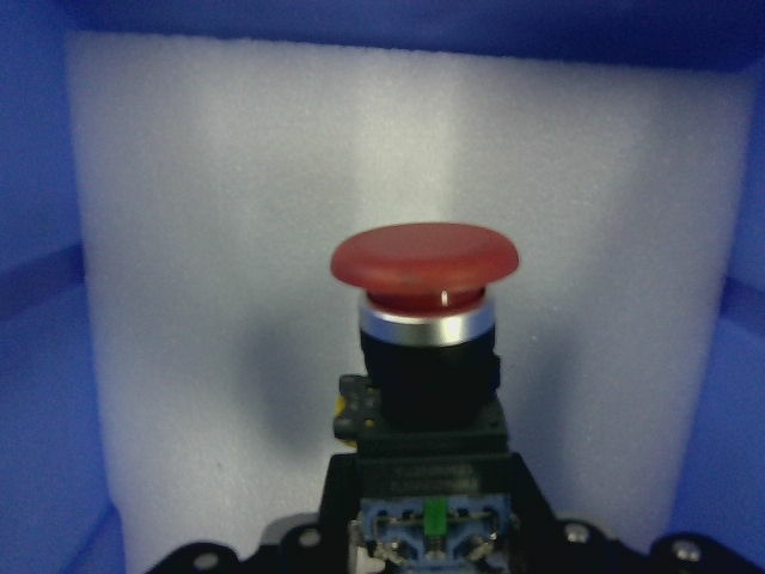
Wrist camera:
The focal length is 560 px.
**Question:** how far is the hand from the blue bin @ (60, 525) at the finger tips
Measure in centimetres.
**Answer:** 9.8 cm

